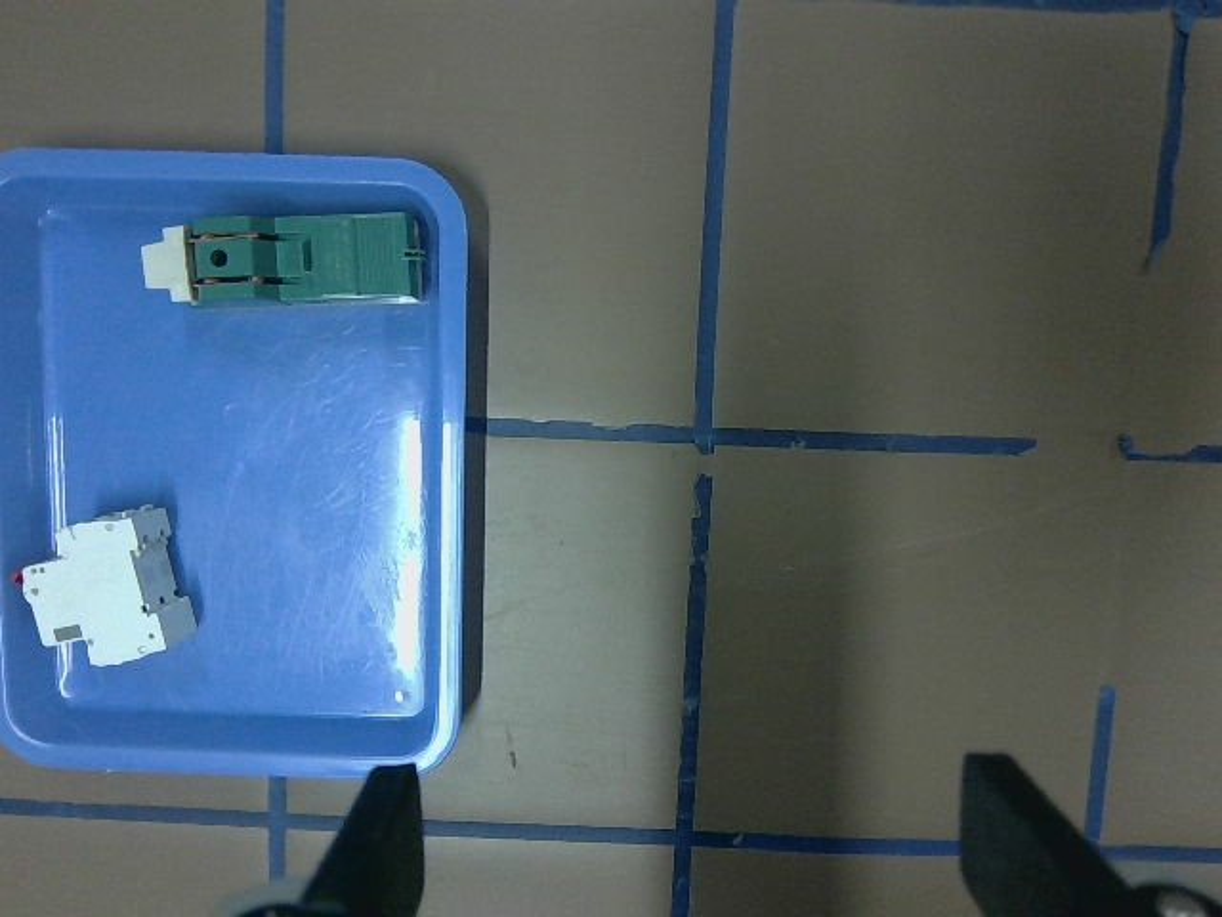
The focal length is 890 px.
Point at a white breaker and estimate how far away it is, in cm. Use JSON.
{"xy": [107, 593], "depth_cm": 47.2}
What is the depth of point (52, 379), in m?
0.494
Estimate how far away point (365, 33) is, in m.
0.472
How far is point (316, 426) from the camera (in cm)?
49.5
